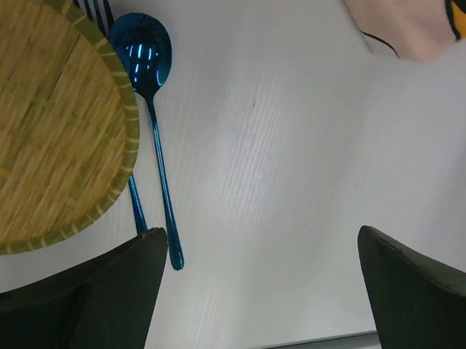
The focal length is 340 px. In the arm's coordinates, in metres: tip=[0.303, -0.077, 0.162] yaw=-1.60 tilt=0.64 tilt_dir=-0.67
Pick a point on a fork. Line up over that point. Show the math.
Fork: pixel (133, 194)
Where the gripper would land: (192, 158)
Offset right in the picture ≈ -0.048 m
Offset up in the picture ≈ -0.023 m
Picture right, in the arm's axes = (cos(yaw), sin(yaw)) = (cos(-1.60), sin(-1.60)) = (-0.029, -1.000)
Picture up, in the arm's axes = (-sin(yaw), cos(yaw)) = (1.000, -0.029)
Move = offset right · picture right + offset up · picture up = -0.048 · (-0.029, -1.000) + (-0.023) · (1.000, -0.029) = (-0.022, 0.049) m
Goal = tip + move = (0.303, -0.077) + (-0.022, 0.049) = (0.281, -0.028) m
Distance to move = √((-0.022)² + 0.049²) = 0.054 m
Lined up to begin with (within 0.02 m)? 0.054 ≥ 0.02, so no
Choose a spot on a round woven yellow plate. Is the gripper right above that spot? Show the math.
Round woven yellow plate: pixel (60, 114)
Where the gripper would land: (192, 158)
Offset right in the picture ≈ -0.085 m
Offset up in the picture ≈ 0.043 m
Picture right, in the arm's axes = (cos(yaw), sin(yaw)) = (cos(-1.60), sin(-1.60)) = (-0.029, -1.000)
Picture up, in the arm's axes = (-sin(yaw), cos(yaw)) = (1.000, -0.029)
Move = offset right · picture right + offset up · picture up = -0.085 · (-0.029, -1.000) + 0.043 · (1.000, -0.029) = (0.045, 0.084) m
Goal = tip + move = (0.303, -0.077) + (0.045, 0.084) = (0.348, 0.007) m
Distance to move = √(0.045² + 0.084²) = 0.095 m
Lined up (within 0.02 m)? 0.095 ≥ 0.02, so no
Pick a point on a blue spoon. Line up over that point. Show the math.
Blue spoon: pixel (139, 38)
Where the gripper would land: (192, 158)
Offset right in the picture ≈ -0.032 m
Offset up in the picture ≈ 0.087 m
Picture right, in the arm's axes = (cos(yaw), sin(yaw)) = (cos(-1.60), sin(-1.60)) = (-0.029, -1.000)
Picture up, in the arm's axes = (-sin(yaw), cos(yaw)) = (1.000, -0.029)
Move = offset right · picture right + offset up · picture up = -0.032 · (-0.029, -1.000) + 0.087 · (1.000, -0.029) = (0.088, 0.029) m
Goal = tip + move = (0.303, -0.077) + (0.088, 0.029) = (0.391, -0.048) m
Distance to move = √(0.088² + 0.029²) = 0.093 m
Lined up to begin with (within 0.02 m)? 0.093 ≥ 0.02, so no
